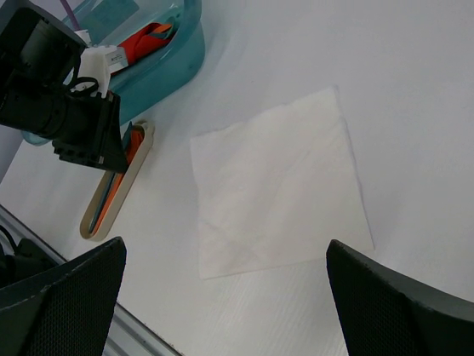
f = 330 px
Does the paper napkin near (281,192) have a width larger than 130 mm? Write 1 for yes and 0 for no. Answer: 1
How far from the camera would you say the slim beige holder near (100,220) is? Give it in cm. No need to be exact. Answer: 50 cm.
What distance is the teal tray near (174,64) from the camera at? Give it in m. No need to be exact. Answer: 0.46 m.
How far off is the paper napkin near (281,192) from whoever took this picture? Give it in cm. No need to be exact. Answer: 39 cm.
